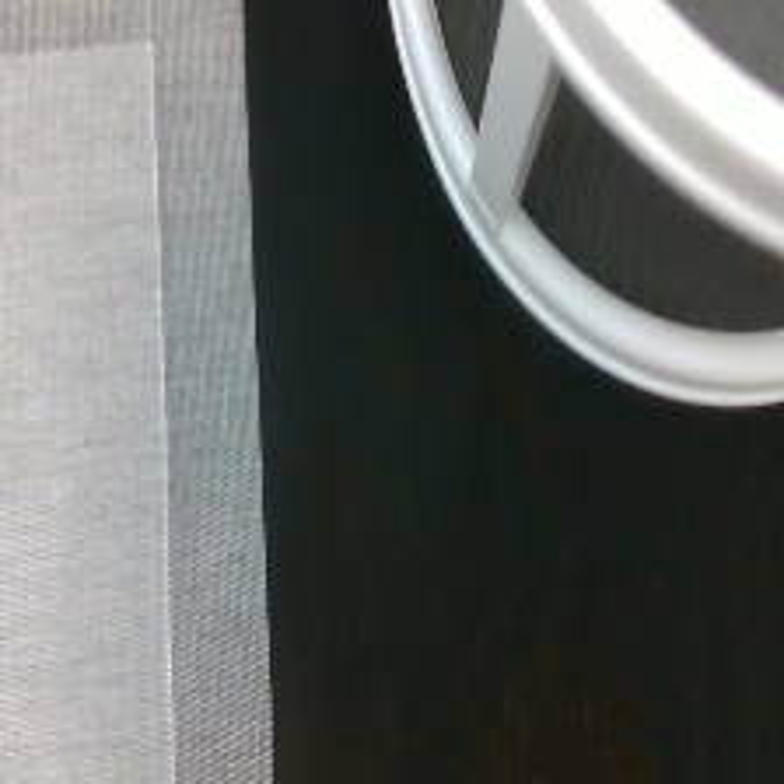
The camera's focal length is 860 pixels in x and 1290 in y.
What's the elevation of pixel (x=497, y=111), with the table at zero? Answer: 9.5cm
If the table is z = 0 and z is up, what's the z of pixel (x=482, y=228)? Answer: 1.7cm
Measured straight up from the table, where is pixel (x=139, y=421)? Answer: 0.0cm
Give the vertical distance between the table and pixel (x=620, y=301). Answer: 1.9cm
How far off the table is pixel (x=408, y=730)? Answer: 0.0cm
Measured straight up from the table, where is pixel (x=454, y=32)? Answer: 1.8cm
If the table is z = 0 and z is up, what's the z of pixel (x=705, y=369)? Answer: 1.9cm
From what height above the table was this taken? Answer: 38.1cm
